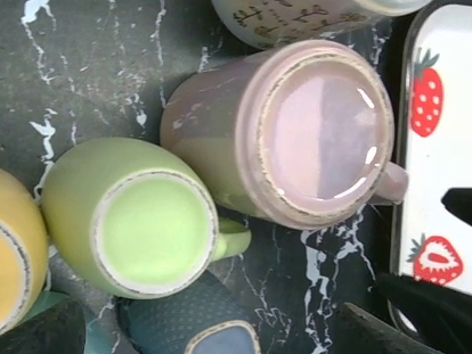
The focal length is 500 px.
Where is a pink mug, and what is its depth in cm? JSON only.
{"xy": [278, 122], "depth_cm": 20.7}
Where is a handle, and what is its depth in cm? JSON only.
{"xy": [235, 235], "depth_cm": 25.7}
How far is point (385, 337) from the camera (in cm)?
11.0
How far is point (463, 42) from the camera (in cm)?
37.9
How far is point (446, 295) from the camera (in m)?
0.216
